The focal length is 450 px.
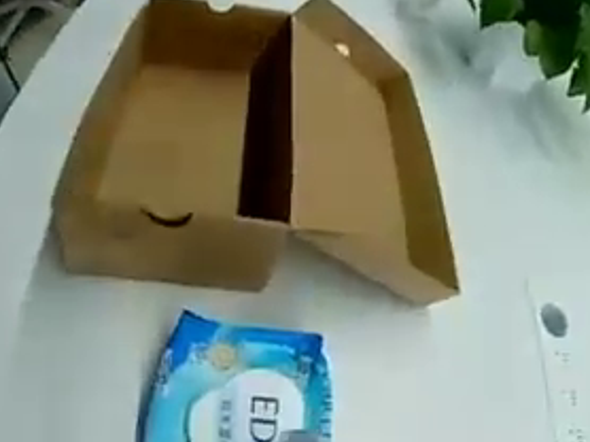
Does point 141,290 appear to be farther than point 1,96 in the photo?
No

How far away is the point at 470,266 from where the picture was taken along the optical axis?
16.59 inches

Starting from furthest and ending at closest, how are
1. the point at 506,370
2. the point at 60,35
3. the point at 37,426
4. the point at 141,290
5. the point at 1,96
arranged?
the point at 60,35, the point at 1,96, the point at 506,370, the point at 141,290, the point at 37,426

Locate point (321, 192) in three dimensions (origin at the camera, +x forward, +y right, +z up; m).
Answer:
(0.323, 0.019, 0.021)

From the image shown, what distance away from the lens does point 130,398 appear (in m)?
0.27

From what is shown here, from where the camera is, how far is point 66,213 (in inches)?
10.05

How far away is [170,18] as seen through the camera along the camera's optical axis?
0.44m

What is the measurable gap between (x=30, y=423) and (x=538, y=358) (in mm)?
444

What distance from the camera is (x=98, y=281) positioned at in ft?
1.04

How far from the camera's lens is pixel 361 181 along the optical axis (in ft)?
1.27

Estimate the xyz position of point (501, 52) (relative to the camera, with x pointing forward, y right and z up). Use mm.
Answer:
(623, 317, 280)

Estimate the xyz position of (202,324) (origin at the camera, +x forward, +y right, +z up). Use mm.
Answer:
(272, -58, -63)

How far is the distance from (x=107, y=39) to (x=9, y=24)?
5.122 ft

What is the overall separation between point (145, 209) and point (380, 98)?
13.62 inches

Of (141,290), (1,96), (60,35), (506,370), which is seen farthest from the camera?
(60,35)

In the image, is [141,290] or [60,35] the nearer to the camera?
[141,290]

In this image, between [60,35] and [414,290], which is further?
[60,35]

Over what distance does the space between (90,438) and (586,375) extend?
47.3 cm

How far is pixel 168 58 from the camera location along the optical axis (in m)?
0.48

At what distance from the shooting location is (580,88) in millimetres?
582

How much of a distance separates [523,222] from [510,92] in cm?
30.6

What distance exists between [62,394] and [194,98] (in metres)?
0.32

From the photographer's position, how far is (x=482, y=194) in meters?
0.49
